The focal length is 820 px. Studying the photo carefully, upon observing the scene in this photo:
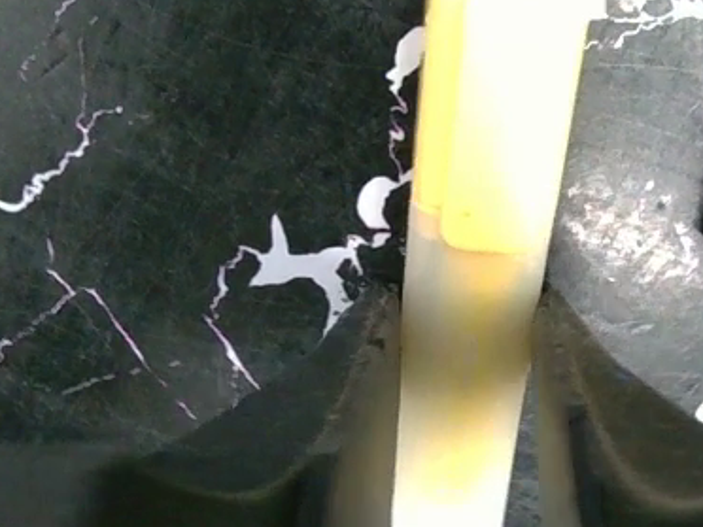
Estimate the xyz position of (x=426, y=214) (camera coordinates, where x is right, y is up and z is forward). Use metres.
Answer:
(0.012, 0.008, 0.129)

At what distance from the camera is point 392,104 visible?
135 mm

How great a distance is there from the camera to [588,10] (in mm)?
124

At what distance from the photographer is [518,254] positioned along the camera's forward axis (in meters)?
0.129

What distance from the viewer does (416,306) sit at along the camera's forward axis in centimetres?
13.7

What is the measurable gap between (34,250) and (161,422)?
0.134 ft

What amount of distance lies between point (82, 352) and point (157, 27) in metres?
0.064

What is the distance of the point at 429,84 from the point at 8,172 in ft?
0.246

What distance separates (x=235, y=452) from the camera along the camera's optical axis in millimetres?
79

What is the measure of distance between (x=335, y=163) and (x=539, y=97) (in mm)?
39

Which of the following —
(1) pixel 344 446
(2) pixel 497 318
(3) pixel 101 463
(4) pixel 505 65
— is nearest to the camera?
(3) pixel 101 463

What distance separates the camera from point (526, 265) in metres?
0.131

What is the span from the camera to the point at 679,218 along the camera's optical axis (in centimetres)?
13.9

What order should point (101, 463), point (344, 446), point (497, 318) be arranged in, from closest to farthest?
1. point (101, 463)
2. point (344, 446)
3. point (497, 318)

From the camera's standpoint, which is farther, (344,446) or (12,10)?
(12,10)

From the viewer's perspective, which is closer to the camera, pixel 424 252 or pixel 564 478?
pixel 564 478

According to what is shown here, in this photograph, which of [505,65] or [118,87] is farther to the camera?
[118,87]

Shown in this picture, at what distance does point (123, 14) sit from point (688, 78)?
0.092m

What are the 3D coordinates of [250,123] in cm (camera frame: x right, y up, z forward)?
(-1.6, 2.3, 13.9)

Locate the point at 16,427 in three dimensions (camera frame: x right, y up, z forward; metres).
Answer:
(-0.064, -0.032, 0.172)

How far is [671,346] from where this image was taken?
5.96 inches

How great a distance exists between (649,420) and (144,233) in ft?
0.318

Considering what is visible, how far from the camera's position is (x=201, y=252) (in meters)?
0.151
